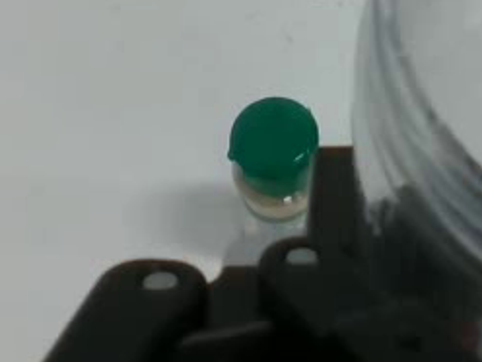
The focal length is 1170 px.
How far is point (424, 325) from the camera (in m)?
0.120
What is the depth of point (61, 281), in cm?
54.9
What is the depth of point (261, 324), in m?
0.138
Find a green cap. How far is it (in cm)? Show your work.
Location: (275, 139)
Edges: (258, 190), (286, 99)
Span in the image = sqrt((286 - 258)^2 + (190 - 99)^2) = 95 px
True span: about 3.9 cm
Depth = focal length * true span / span in the image = 1170 * 3.9 / 95 = 48.0 cm
